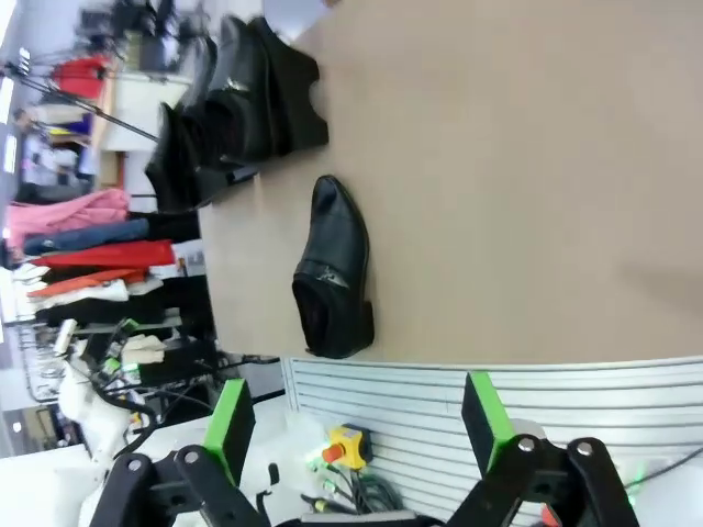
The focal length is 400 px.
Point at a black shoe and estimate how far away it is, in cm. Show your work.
Location: (331, 273)
Edge pixels: (325, 176), (336, 358)
Size in the image = sqrt((336 - 325)**2 + (358 - 176)**2) = 182 px
Real size ~ 26.9 cm
Distance from the camera = focal length * real size / size in the image = 400 * 26.9 / 182 = 59.1 cm
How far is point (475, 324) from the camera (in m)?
0.472
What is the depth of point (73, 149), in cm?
441.8
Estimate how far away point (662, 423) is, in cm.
39.7
